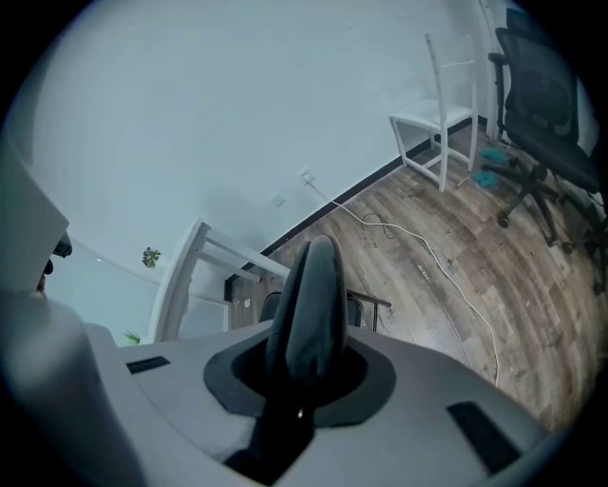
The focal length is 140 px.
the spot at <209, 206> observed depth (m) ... 0.874
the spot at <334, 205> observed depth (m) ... 1.099
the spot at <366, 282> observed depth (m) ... 0.764
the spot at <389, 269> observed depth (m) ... 0.732
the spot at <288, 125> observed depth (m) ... 0.642
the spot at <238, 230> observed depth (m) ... 1.108
